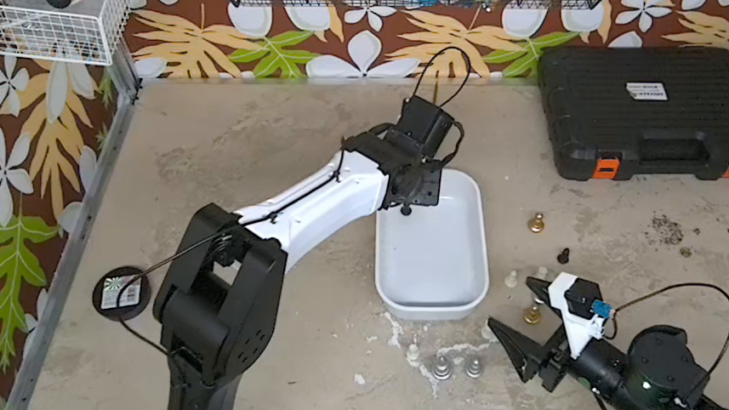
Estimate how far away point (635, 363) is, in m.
0.616
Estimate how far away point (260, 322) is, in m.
0.531
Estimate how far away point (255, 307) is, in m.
0.512
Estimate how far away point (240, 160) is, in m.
1.116
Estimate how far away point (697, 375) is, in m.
0.604
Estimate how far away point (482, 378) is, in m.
0.875
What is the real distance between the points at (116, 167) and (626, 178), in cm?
90.4
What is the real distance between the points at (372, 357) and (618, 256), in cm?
42.3
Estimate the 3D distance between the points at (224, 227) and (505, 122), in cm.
74.8
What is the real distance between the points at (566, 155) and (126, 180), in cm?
76.2
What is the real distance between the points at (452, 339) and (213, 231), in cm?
49.4
